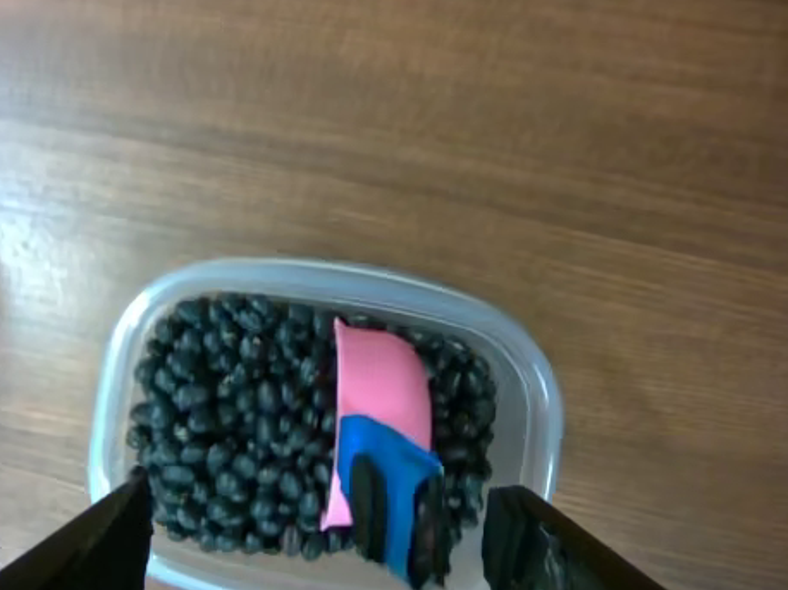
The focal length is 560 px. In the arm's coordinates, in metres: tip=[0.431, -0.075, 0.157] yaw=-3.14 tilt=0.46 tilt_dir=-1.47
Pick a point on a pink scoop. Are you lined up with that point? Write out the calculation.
Pink scoop: at (374, 403)
Going straight down, the gripper lands at: (340, 421)
Offset right in the image ≈ 0.011 m
Offset up in the image ≈ 0.005 m
Image right, in the arm's axes = (cos(yaw), sin(yaw)) = (cos(-3.14), sin(-3.14)) = (-1.000, -0.002)
Image up, in the arm's axes = (-sin(yaw), cos(yaw)) = (0.002, -1.000)
Move = offset right × image right + offset up × image up = 0.011 × (-1.000, -0.002) + 0.005 × (0.002, -1.000) = (-0.011, -0.005) m
Goal = tip + move = (0.431, -0.075) + (-0.011, -0.005) = (0.420, -0.080) m
Distance to move = √((-0.011)² + (-0.005)²) = 0.012 m
Lined up (within 0.02 m)? 0.012 < 0.02, so yes
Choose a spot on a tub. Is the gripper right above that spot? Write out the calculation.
Tub: at (296, 272)
Going straight down, the gripper lands at: (340, 421)
Offset right in the image ≈ -0.016 m
Offset up in the image ≈ 0.050 m
Image right, in the arm's axes = (cos(yaw), sin(yaw)) = (cos(-3.14), sin(-3.14)) = (-1.000, -0.002)
Image up, in the arm's axes = (-sin(yaw), cos(yaw)) = (0.002, -1.000)
Move = offset right × image right + offset up × image up = -0.016 × (-1.000, -0.002) + 0.050 × (0.002, -1.000) = (0.016, -0.050) m
Goal = tip + move = (0.431, -0.075) + (0.016, -0.050) = (0.447, -0.125) m
Distance to move = √(0.016² + (-0.050)²) = 0.052 m
Lined up (within 0.02 m)? 0.052 ≥ 0.02, so no
